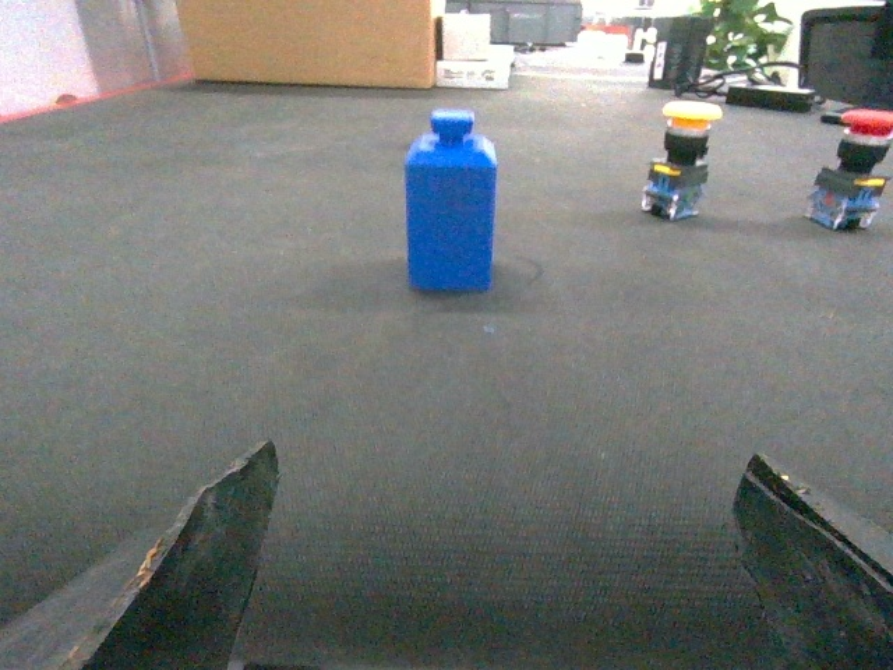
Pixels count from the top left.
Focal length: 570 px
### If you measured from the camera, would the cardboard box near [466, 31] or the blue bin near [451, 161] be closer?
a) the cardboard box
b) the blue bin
b

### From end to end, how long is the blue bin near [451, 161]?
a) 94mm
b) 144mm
a

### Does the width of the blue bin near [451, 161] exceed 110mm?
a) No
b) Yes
a

